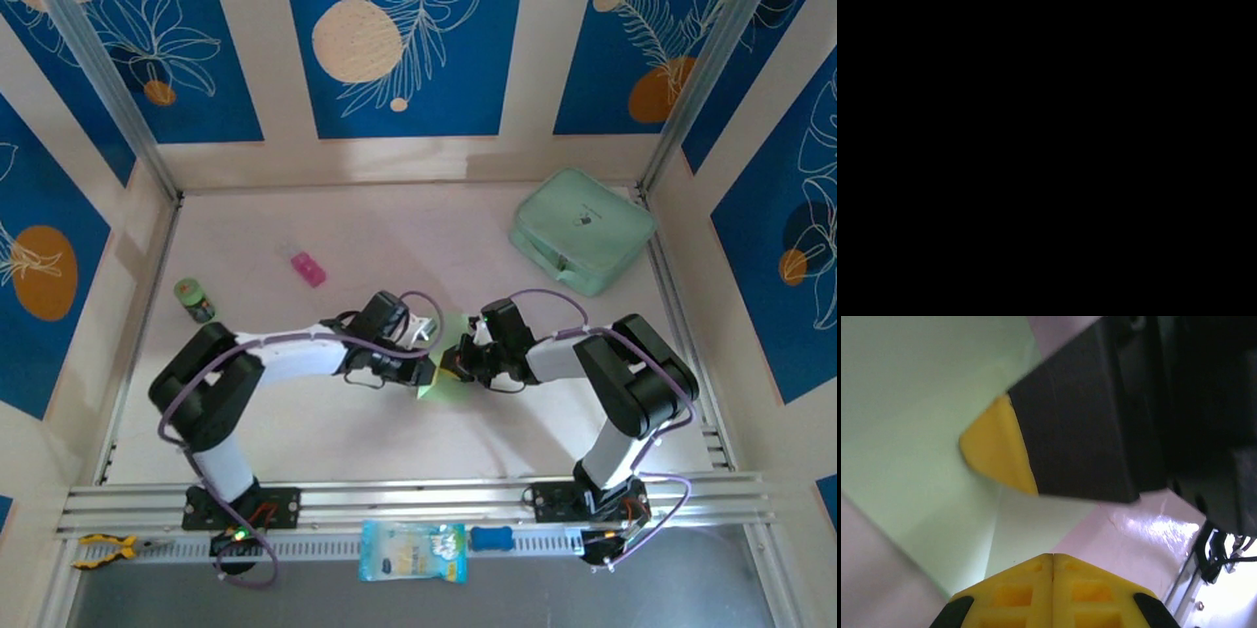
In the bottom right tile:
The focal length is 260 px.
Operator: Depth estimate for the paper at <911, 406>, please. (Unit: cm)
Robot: Estimated at 9.6 centimeters.
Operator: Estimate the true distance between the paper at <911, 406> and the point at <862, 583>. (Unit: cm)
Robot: Looks like 6.6 centimeters.
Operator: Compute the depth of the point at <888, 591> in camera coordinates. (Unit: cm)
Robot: 9.7 centimeters or so.
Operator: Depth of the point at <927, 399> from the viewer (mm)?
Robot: It's roughly 100 millimeters from the lens.
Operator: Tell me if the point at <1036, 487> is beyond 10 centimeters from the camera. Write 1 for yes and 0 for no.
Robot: 0
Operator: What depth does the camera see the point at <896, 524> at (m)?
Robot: The point at <896, 524> sits about 0.096 meters away.
